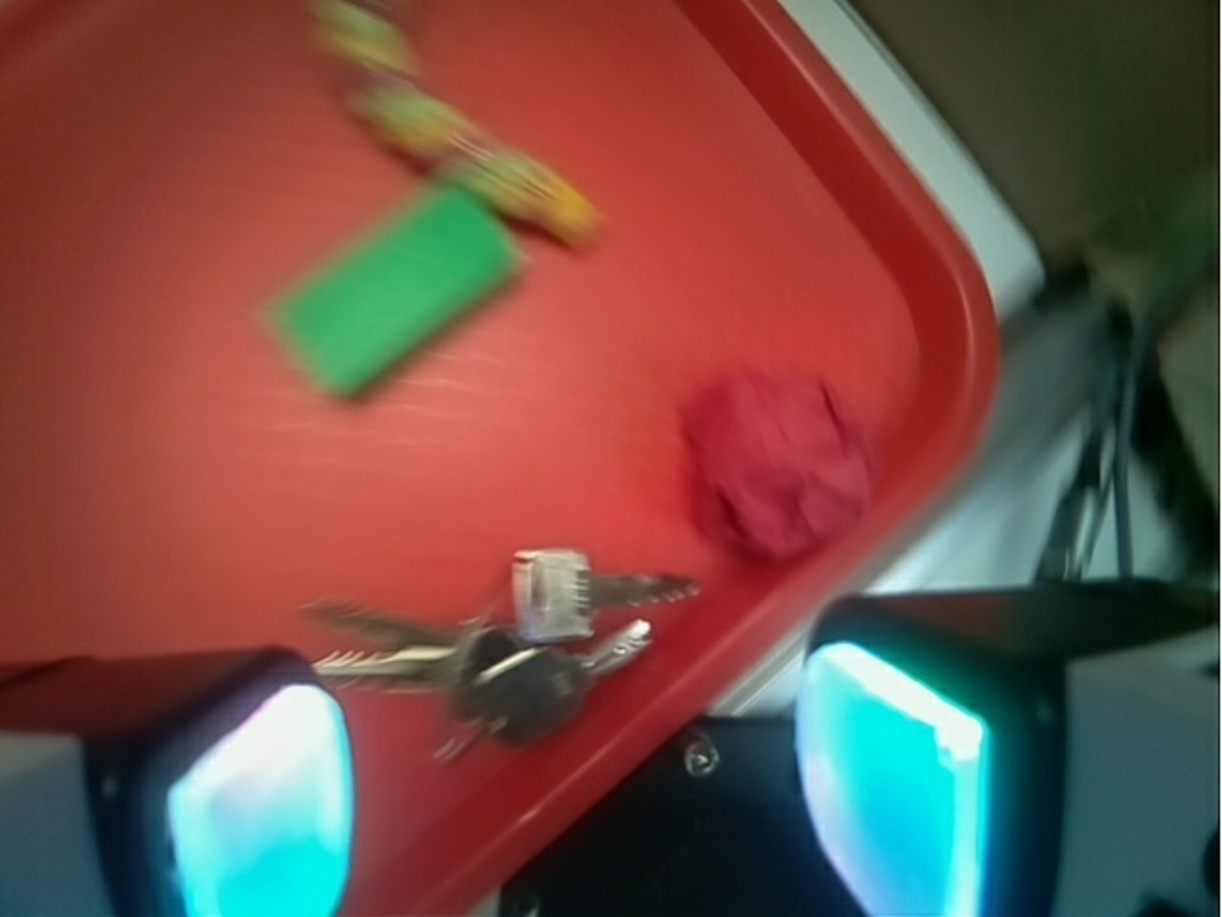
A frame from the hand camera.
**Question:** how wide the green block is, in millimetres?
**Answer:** 32

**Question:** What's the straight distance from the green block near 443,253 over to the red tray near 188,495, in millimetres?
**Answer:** 97

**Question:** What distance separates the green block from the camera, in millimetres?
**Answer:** 173

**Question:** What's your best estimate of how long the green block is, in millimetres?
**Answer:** 67

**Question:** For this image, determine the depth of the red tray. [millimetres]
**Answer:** 169

